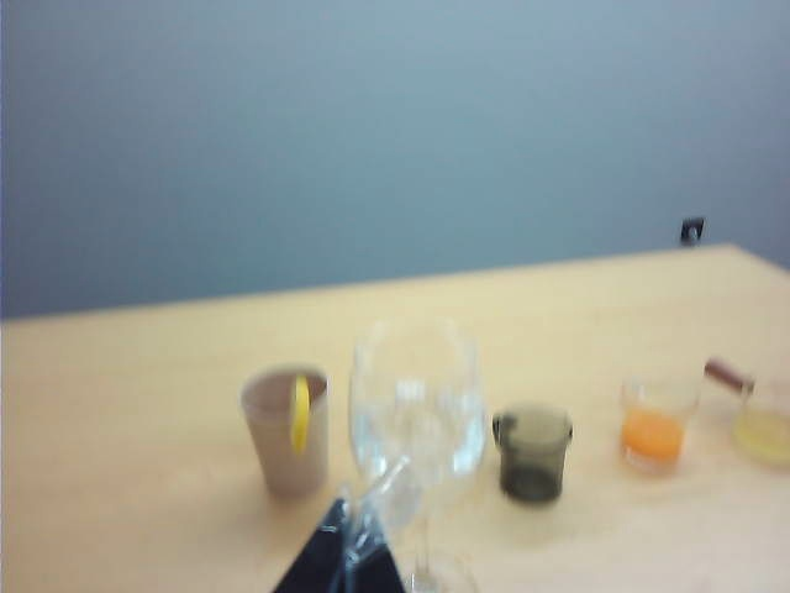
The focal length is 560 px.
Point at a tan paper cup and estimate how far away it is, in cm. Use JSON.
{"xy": [286, 426], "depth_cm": 41.8}
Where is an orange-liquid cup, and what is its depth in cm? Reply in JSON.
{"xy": [654, 424], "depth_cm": 47.5}
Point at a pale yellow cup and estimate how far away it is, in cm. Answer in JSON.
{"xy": [765, 426], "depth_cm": 50.1}
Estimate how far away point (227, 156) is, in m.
1.534
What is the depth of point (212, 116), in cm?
148.0
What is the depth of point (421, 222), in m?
1.759
